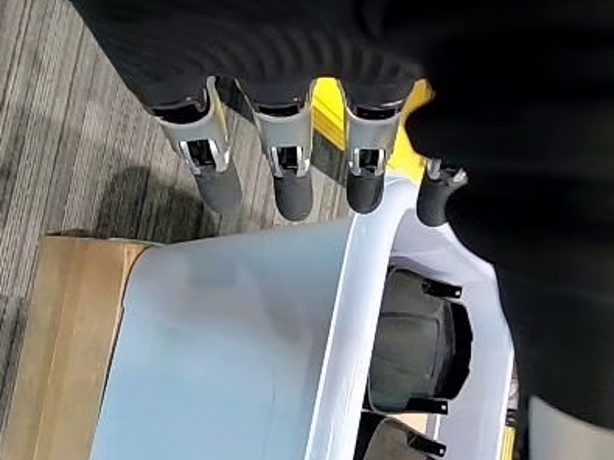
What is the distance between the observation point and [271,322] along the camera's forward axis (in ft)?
0.972

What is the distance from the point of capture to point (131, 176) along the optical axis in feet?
2.000

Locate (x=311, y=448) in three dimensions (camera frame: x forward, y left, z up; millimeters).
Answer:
(236, -2, -113)

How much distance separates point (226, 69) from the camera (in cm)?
9.7

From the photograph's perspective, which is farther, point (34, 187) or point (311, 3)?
point (34, 187)

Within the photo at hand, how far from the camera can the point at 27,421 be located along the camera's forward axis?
456 millimetres

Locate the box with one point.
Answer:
(218, 429)

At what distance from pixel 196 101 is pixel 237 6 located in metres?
0.052

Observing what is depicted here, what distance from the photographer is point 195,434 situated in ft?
1.028

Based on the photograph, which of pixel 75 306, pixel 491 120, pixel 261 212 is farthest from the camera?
pixel 261 212

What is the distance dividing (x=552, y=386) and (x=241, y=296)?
275 millimetres

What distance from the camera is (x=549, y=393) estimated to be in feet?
0.210

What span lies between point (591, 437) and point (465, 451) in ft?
1.747

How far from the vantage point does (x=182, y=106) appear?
0.126 meters

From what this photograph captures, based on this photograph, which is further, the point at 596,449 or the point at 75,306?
the point at 75,306

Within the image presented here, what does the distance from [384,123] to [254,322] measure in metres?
0.193

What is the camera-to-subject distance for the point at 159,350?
0.368 metres

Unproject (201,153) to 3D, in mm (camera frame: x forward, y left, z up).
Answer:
(152, 31, 22)
